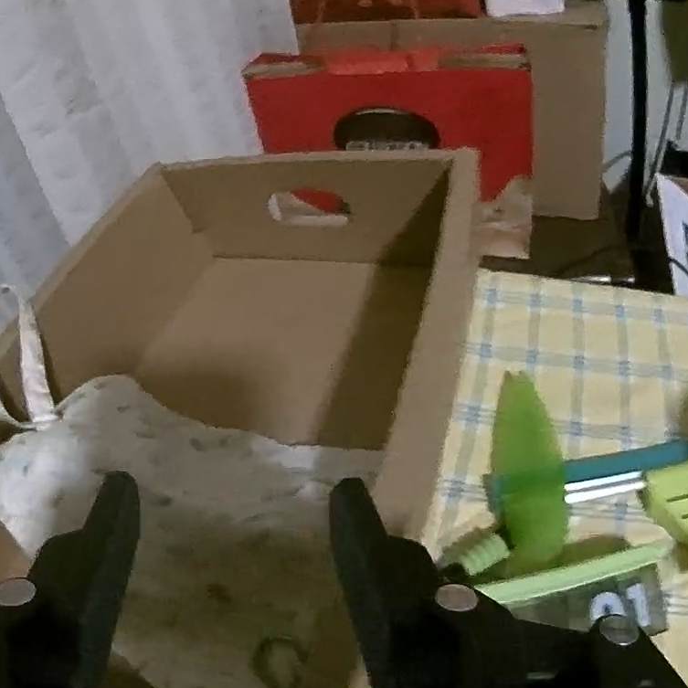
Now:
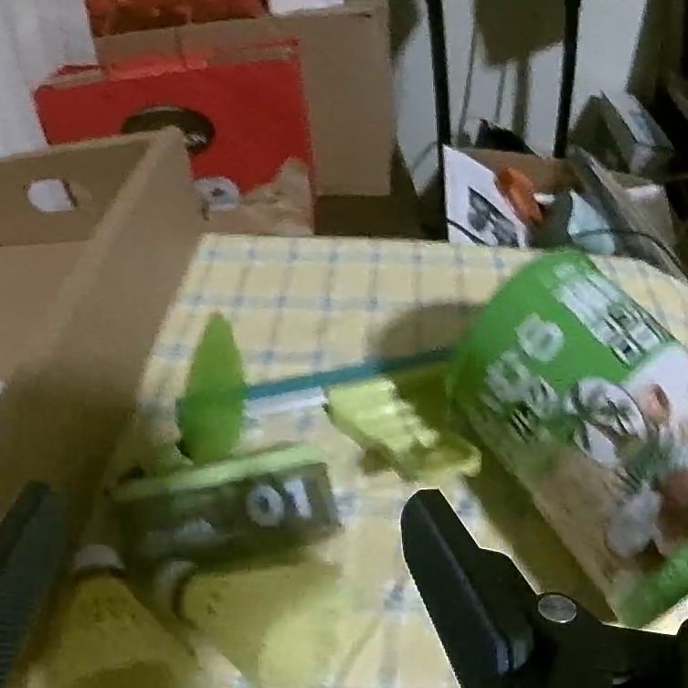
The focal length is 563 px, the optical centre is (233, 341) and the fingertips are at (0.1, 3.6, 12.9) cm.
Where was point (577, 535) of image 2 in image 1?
out of view
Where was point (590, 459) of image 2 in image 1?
out of view
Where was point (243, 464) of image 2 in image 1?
[588, 568]
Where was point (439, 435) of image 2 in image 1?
out of view
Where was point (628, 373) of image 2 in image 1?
out of view
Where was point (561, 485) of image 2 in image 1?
out of view
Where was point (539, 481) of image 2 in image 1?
out of view
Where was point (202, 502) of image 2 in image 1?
[547, 609]
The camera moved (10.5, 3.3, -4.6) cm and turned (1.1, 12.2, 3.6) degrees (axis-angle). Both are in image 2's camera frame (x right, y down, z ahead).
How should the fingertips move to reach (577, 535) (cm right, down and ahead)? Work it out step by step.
Same point in image 1: out of view, so can't triangulate
Depth ~ 17.9 cm
Right of the camera ~ 13.3 cm
Down from the camera ~ 7.5 cm
Offset = (right, down, depth) - fingertips = (13.3, 7.5, 17.9) - (0.1, 3.6, 12.9) = (13.2, 3.9, 5.0) cm
Would the fingertips close on that exact spot? no
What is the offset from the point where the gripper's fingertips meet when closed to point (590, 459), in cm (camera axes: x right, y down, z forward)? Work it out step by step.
Same point in image 1: out of view, so can't triangulate
Depth ~ 17.2 cm
Right of the camera ~ 13.0 cm
Down from the camera ~ 4.3 cm
Offset = (right, down, depth) - fingertips = (13.0, 4.3, 17.2) - (0.1, 3.6, 12.9) = (12.9, 0.7, 4.3) cm
Would the fingertips close on that exact spot? no
